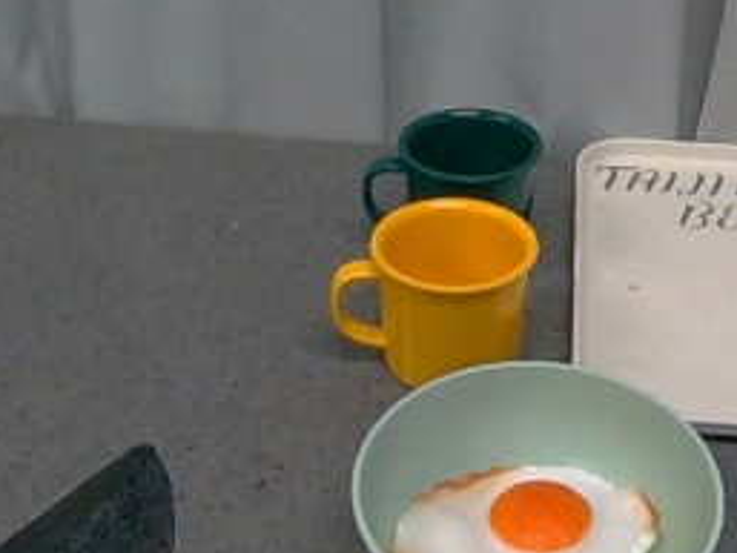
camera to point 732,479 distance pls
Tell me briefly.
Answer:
Looks like 485 mm.
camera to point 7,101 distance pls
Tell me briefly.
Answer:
Looks like 794 mm.
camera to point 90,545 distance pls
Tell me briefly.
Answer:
Looks like 86 mm.
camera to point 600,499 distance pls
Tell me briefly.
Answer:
Looks like 444 mm.
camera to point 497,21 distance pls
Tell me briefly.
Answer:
Looks like 699 mm.
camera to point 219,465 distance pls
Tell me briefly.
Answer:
Looks like 506 mm.
